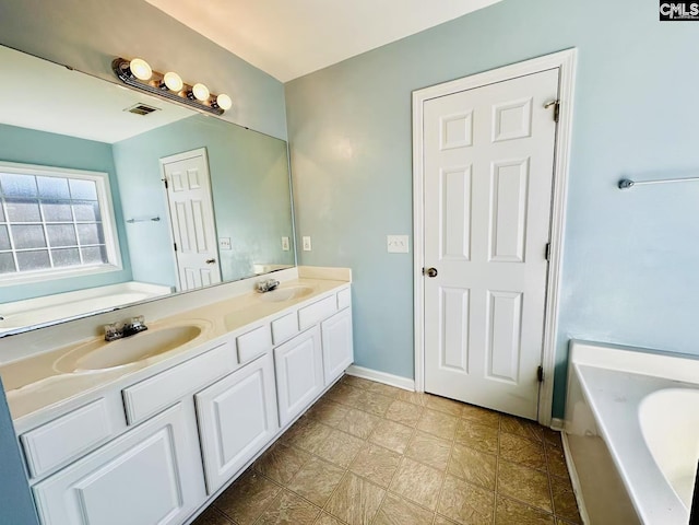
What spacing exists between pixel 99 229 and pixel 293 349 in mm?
1106

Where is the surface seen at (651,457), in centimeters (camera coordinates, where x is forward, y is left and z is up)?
(93, -101, -65)

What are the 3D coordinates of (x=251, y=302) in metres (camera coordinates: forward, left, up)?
(1.74, 0.61, -0.25)

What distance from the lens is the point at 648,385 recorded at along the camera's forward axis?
1302 mm

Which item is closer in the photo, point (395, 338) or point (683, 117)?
point (683, 117)

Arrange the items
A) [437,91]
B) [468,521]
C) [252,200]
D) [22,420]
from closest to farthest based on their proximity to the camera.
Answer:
[22,420] → [468,521] → [437,91] → [252,200]

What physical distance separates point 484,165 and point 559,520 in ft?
5.64

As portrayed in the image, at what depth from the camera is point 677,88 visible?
1.24 m

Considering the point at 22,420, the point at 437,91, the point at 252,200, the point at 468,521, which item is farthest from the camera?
the point at 252,200

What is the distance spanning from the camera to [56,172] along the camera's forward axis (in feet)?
3.73

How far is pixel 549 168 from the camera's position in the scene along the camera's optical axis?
4.87 feet

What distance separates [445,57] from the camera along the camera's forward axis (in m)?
1.67

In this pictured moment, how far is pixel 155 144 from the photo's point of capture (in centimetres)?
146

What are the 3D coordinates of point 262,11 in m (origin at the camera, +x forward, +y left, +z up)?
(1.49, 0.47, 1.35)

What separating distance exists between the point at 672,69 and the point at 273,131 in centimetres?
224

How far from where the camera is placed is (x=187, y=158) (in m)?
1.62

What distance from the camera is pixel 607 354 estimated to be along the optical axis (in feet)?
4.72

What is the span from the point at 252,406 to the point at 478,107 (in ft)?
6.66

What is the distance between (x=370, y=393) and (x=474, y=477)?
86cm

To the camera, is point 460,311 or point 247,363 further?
point 460,311

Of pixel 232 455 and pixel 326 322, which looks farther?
pixel 326 322

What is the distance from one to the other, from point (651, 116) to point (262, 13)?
2.01 metres

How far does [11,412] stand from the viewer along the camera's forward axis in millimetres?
709
